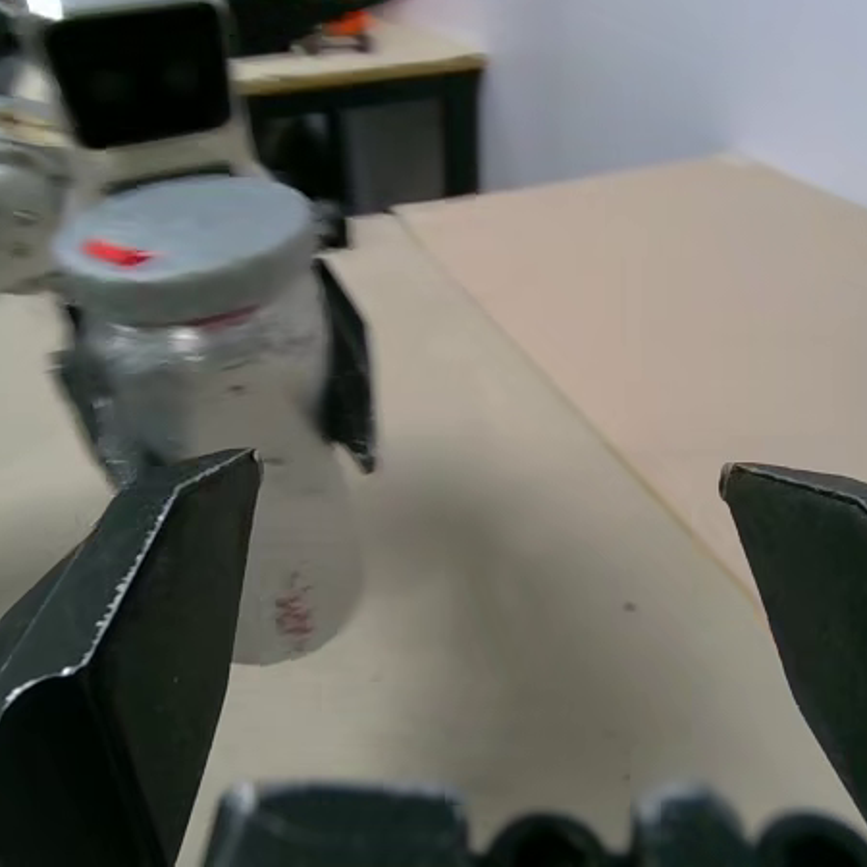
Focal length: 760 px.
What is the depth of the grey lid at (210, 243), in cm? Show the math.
Real size ≈ 4.6 cm
Edges: (63, 276), (311, 221)
Apparent size = √((311 − 63)² + (276 − 221)²) = 254 px
Distance from the camera = focal length × real size ÷ apparent size = 760 × 4.6 ÷ 254 = 13.8 cm
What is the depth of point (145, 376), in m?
0.137
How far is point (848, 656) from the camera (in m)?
0.076
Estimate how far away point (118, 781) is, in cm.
6.2
